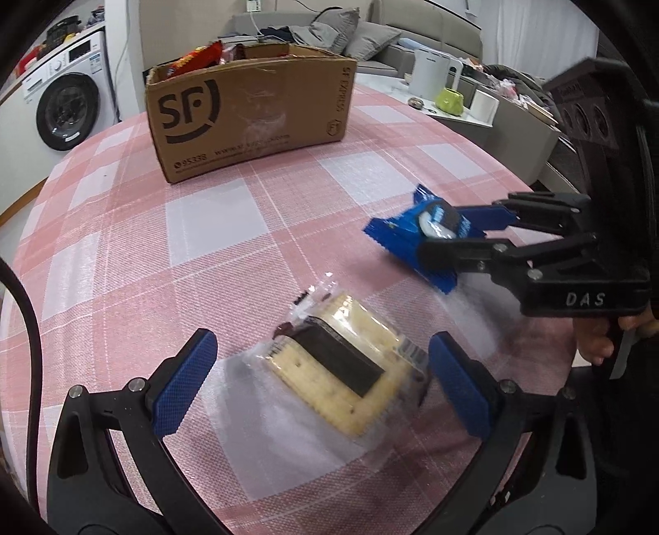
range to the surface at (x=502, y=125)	0.848 m
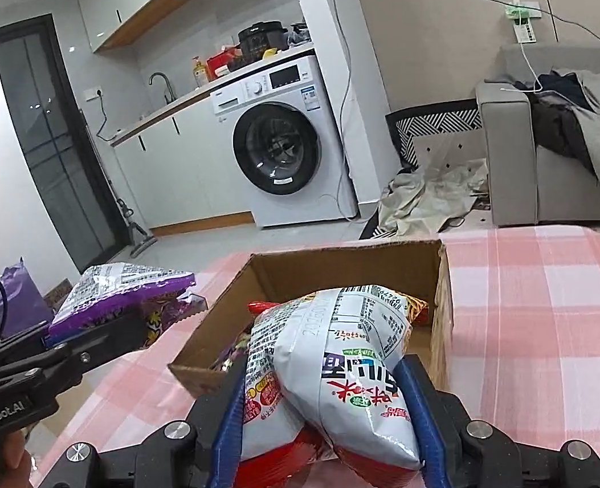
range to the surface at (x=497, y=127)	1.034 m
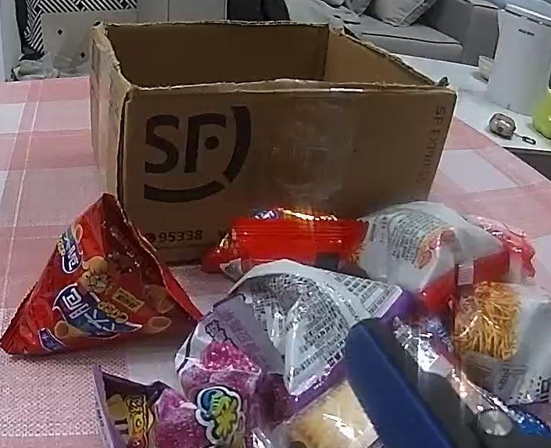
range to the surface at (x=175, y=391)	0.142 m
